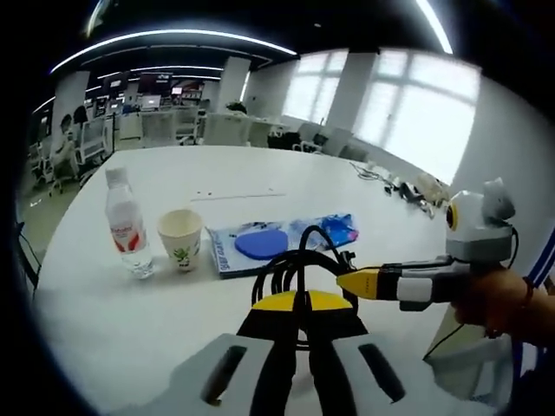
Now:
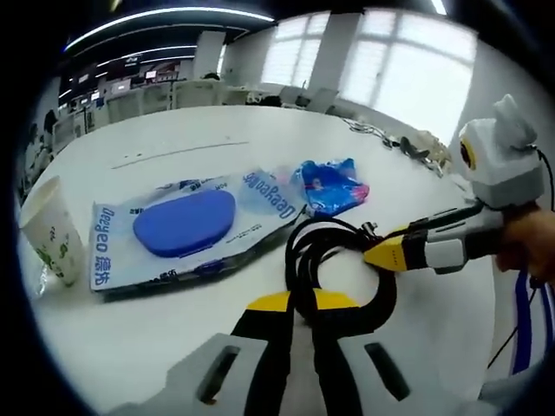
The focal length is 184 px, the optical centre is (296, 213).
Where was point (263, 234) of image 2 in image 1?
hidden
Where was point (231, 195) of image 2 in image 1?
[285, 233]
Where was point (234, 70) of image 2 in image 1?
[257, 99]
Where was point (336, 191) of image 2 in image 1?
[339, 234]
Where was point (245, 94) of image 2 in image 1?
[268, 127]
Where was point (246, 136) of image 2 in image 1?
[282, 188]
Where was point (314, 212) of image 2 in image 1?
[325, 245]
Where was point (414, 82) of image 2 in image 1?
[422, 124]
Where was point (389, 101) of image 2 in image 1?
[398, 143]
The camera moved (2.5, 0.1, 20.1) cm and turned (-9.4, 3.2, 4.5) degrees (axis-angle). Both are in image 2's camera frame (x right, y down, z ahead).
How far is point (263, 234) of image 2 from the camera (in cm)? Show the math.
Same point in image 1: hidden, so can't triangulate
Estimated depth: about 15.2 cm
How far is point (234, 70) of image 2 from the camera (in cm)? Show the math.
Same point in image 1: (257, 99)
Lens distortion: too large to triangulate
Estimated depth: about 416.4 cm
